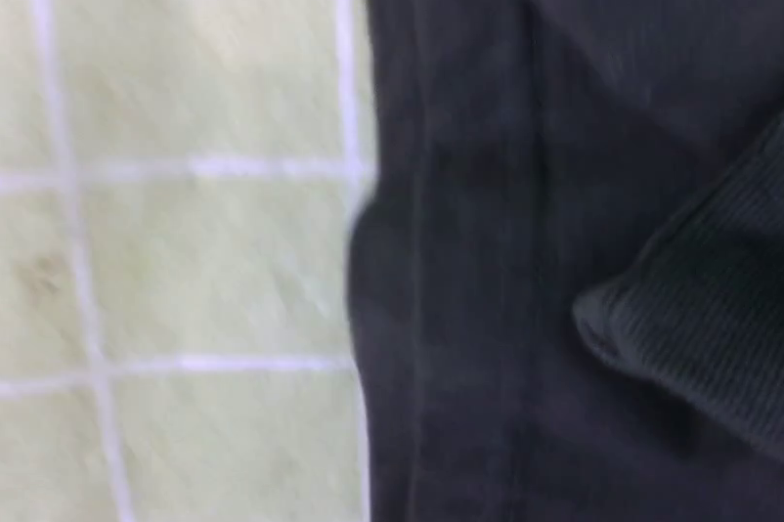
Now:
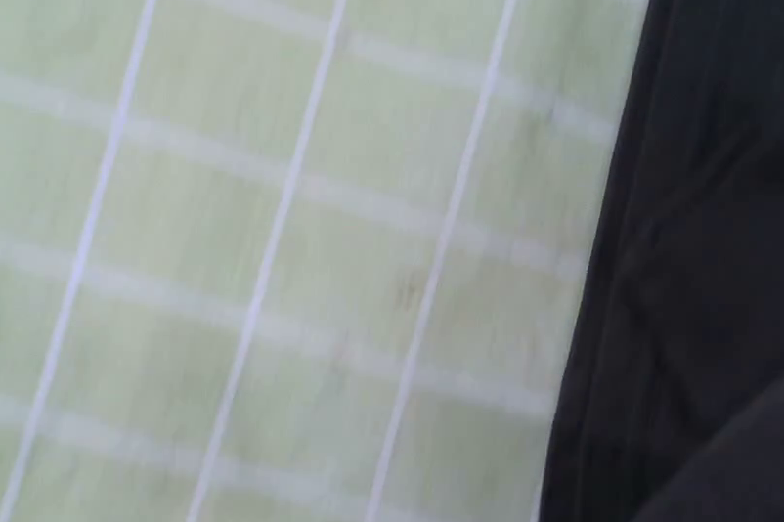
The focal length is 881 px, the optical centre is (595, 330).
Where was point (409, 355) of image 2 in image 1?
[88, 368]
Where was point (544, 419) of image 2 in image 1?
[335, 405]
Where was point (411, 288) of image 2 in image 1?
[44, 272]
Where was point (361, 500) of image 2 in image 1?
out of view
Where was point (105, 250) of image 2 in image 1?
out of view
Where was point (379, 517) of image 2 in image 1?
out of view
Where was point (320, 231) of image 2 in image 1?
out of view
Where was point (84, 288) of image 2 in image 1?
out of view
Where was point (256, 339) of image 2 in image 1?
out of view
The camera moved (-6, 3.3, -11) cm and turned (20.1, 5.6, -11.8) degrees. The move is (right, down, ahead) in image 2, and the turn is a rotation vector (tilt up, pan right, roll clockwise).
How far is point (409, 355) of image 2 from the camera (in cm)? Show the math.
Match in image 1: (88, 368)
Lens distortion: small
Corrected for the turn = (88, 368) rotated by (-20.1, -5.6, 11.8) degrees = (-101, 574)
Parallax in x = -101 - 409 = -510 px
Pixels from centre = -101 - 595 = -696 px
Depth = (focal length * move right - pixels from centre * move ahead) / parallax = (881 * (-6) - (-696) * (-11)) / (-510) = (-5286 - 7656) / (-510) = -12942 / (-510) = 25.4 cm
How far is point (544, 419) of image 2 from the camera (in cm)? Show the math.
Match in image 1: (335, 405)
Lens distortion: small
Corrected for the turn = (335, 405) rotated by (-20.1, -5.6, 11.8) degrees = (164, 672)
Parallax in x = 164 - 544 = -380 px
Pixels from centre = 164 - 595 = -431 px
Depth = (focal length * move right - pixels from centre * move ahead) / parallax = (881 * (-6) - (-431) * (-11)) / (-380) = (-5286 - 4741) / (-380) = -10027 / (-380) = 26.4 cm
